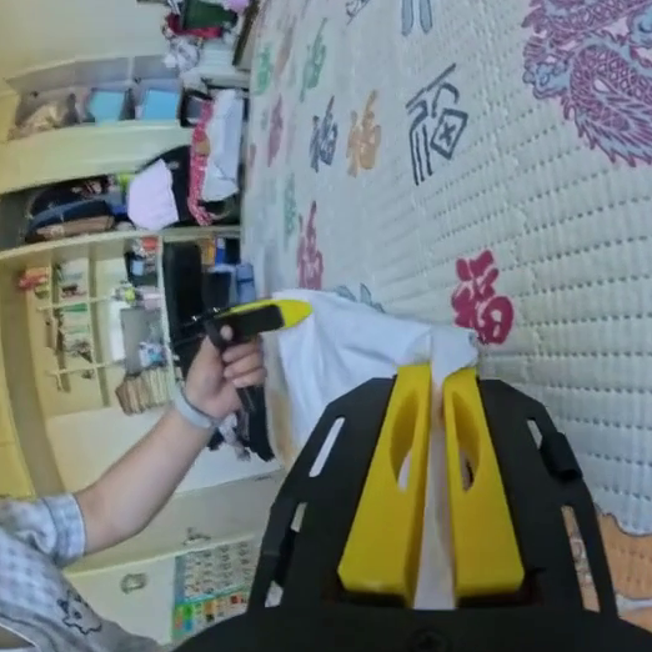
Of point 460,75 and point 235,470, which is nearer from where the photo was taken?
point 460,75

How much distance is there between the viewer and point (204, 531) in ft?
5.877

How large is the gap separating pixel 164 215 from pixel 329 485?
1.618 metres

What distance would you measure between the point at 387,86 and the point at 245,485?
251.7cm

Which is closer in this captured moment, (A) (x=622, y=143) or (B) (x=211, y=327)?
(A) (x=622, y=143)

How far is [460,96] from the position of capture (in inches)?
4.89

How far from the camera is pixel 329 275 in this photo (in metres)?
0.275

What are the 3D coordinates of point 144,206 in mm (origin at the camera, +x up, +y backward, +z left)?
(519, -1442, 808)

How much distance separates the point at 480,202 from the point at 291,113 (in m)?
0.353

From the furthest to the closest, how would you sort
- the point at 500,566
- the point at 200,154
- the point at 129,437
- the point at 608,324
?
1. the point at 129,437
2. the point at 200,154
3. the point at 608,324
4. the point at 500,566

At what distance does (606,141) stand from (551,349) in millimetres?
66

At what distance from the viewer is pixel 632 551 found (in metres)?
0.059

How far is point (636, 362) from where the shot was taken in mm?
66

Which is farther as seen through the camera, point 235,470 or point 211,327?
point 235,470

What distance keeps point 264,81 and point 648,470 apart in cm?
78.8

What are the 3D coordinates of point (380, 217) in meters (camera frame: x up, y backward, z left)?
(0.061, -0.193, -0.028)

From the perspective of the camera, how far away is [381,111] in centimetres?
18.6

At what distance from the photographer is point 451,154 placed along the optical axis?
132mm

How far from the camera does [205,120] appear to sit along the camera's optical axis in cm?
122.0

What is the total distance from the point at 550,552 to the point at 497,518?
0.51 inches

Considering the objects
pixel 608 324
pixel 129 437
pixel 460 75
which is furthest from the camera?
pixel 129 437

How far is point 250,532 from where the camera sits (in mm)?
1711

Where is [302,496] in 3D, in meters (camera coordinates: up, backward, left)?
(-0.038, -0.074, 0.007)
